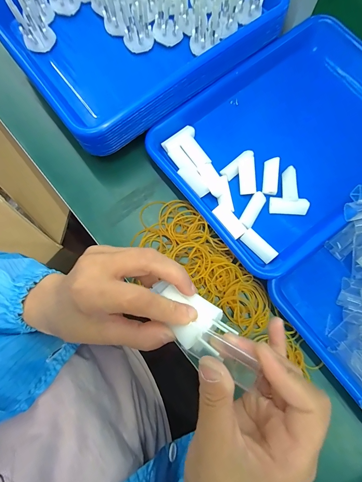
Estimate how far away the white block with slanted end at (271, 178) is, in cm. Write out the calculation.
Opposite edges: (272, 158), (269, 195)
Actual span: about 4.8 cm
Apparent span = sqrt((272 - 269)^2 + (195 - 158)^2) = 37 px
Focal length: about 260 px
Distance = focal length * actual span / apparent span = 260 * 4.8 / 37 = 33.7 cm
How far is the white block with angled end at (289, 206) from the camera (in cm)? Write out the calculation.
Opposite edges: (269, 205), (309, 207)
Actual span: about 5.1 cm
Apparent span = sqrt((309 - 269)^2 + (207 - 205)^2) = 40 px
Distance = focal length * actual span / apparent span = 260 * 5.1 / 40 = 33.1 cm
